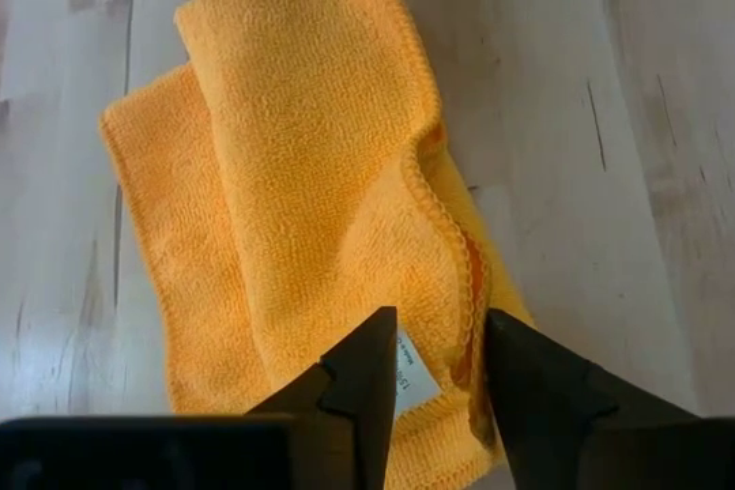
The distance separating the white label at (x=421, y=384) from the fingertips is 0.7 inches.
